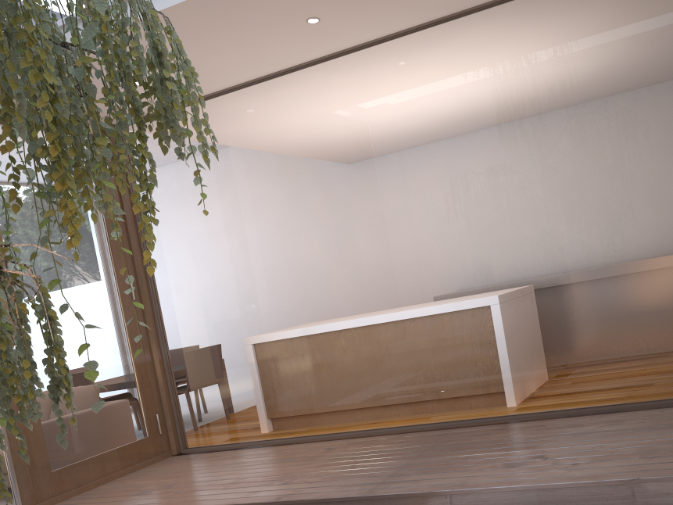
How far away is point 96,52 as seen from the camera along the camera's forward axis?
5.47ft

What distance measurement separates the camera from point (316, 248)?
456 centimetres

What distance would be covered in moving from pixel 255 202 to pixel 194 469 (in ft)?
5.91

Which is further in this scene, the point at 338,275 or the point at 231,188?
the point at 231,188

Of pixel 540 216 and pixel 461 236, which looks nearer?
pixel 540 216

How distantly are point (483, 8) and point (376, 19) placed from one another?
0.62 meters

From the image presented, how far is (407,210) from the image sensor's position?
4.18 metres

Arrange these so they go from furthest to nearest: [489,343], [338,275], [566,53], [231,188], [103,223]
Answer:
[103,223] → [231,188] → [338,275] → [489,343] → [566,53]

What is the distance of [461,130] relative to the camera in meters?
3.96

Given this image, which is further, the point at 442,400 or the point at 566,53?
the point at 442,400

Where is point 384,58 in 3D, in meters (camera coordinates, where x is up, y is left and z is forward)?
(1.20, -0.28, 4.23)

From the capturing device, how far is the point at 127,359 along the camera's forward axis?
5.15 m

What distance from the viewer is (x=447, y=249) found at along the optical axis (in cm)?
404

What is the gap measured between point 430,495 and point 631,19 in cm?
266

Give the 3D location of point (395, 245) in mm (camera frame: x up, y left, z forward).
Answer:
(44, -369, 4230)

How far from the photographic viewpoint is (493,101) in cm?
384

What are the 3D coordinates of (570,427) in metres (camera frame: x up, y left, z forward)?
(-0.95, -1.25, 3.34)

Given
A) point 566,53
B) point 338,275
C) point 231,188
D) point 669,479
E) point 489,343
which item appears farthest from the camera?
point 231,188

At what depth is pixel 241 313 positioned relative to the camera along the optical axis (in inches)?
194

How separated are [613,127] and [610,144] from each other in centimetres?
9

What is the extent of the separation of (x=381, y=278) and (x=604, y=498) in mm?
2179

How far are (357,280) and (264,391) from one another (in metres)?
1.10

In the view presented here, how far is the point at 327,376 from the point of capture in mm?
4557
